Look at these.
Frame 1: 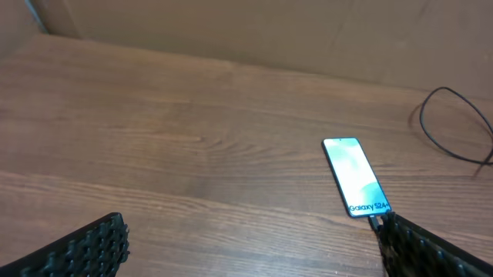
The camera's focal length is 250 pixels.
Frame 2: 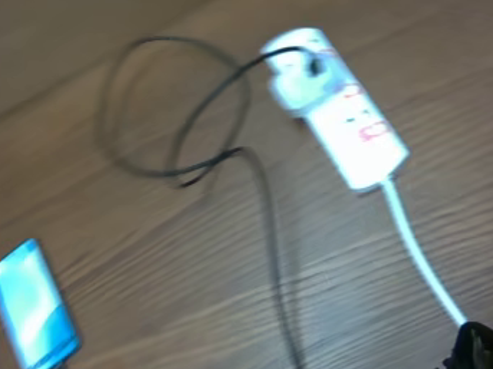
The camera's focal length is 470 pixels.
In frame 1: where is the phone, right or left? Right.
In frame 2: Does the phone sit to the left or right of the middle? Left.
